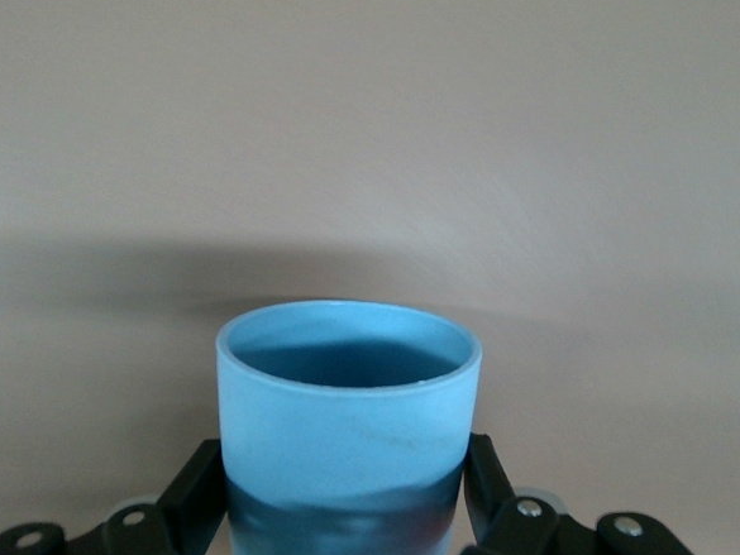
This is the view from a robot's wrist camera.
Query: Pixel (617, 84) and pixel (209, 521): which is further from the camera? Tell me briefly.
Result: Looks like pixel (617, 84).
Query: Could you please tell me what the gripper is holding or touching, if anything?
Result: A light blue cup
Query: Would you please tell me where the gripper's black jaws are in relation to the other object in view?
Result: The black jaws are on either side of the blue cup.
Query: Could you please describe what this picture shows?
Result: A light blue cup sits between the two black jaws of a gripper, in front of a plain greyish surface with soft shadows on it.
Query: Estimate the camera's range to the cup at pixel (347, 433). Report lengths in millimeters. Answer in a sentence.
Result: The cup at pixel (347, 433) sits about 117mm away.
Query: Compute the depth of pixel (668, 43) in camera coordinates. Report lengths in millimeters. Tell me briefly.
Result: Somewhere near 207mm.
